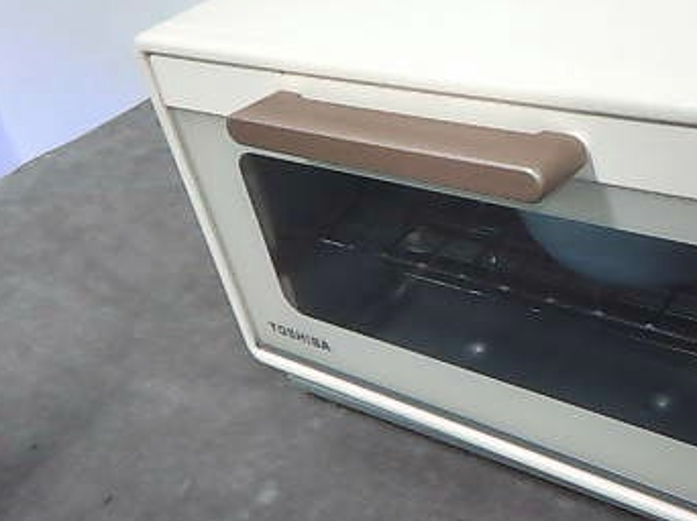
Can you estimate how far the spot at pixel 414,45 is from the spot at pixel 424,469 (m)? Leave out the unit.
0.208
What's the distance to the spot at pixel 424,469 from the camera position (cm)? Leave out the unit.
43.5
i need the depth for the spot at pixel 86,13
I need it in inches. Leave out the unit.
38.1
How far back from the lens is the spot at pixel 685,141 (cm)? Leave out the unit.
25.2
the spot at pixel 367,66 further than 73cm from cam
No
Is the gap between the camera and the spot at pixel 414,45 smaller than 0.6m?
Yes
